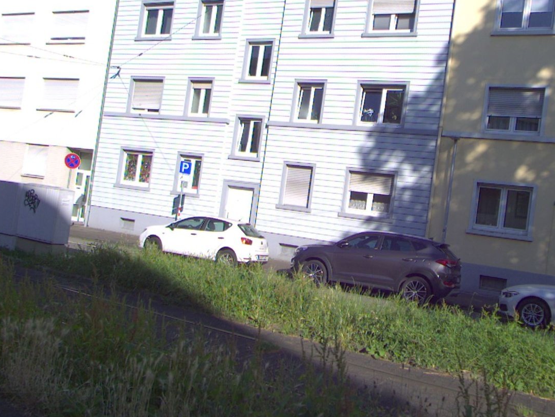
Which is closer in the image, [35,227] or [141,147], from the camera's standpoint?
[35,227]

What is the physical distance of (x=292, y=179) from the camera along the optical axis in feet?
61.0

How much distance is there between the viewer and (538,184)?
1454 centimetres

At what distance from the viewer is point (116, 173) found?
2226cm

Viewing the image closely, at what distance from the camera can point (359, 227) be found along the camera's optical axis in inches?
671

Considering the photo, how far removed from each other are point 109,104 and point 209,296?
55.2 feet

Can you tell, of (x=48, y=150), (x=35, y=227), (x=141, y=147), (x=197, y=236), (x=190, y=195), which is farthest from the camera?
(x=48, y=150)

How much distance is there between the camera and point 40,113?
2473 cm

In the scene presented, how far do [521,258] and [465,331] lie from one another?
932cm

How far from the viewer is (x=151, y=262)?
30.8 ft

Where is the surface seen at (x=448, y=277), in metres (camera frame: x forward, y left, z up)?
(11.58, -4.02, -1.56)

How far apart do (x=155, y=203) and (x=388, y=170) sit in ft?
31.8

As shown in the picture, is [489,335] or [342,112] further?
[342,112]

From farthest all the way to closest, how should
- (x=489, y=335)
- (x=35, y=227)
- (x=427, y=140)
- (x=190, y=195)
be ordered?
(x=190, y=195) → (x=427, y=140) → (x=35, y=227) → (x=489, y=335)

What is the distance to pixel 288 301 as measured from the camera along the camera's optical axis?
24.8 ft

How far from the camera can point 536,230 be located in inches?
570

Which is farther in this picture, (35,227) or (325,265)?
(325,265)

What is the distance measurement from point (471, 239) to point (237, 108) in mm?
9917

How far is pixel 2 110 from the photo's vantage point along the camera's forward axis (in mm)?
25972

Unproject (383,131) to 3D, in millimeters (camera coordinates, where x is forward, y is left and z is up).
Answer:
(16900, -3595, 2468)

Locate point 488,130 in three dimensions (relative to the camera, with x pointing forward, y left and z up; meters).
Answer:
(15.54, -6.68, 2.37)

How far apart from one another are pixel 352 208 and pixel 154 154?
877 cm

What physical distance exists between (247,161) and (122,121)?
251 inches
